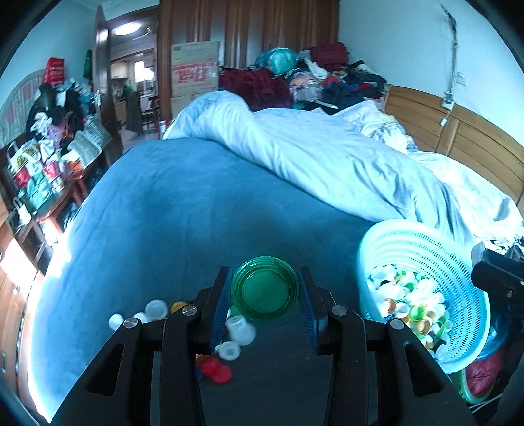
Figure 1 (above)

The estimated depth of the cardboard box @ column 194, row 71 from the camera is 1.206 m.
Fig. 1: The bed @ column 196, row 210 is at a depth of 0.542 m.
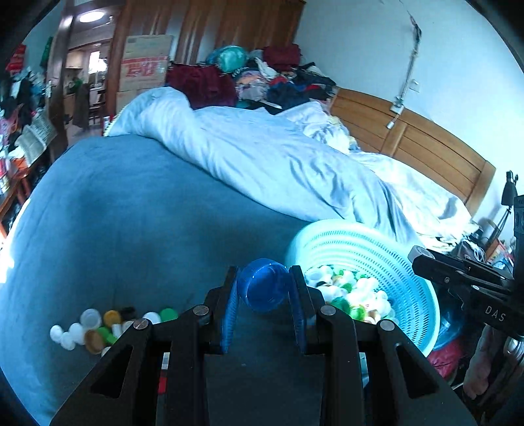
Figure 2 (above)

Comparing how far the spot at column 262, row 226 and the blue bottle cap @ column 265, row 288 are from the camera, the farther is the spot at column 262, row 226.
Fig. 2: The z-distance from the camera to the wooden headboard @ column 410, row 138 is 0.976 m.
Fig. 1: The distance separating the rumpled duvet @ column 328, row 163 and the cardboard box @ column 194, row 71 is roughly 1.367 m.
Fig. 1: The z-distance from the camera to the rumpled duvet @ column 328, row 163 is 0.678 m.
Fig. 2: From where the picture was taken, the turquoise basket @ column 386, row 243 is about 0.430 m away.
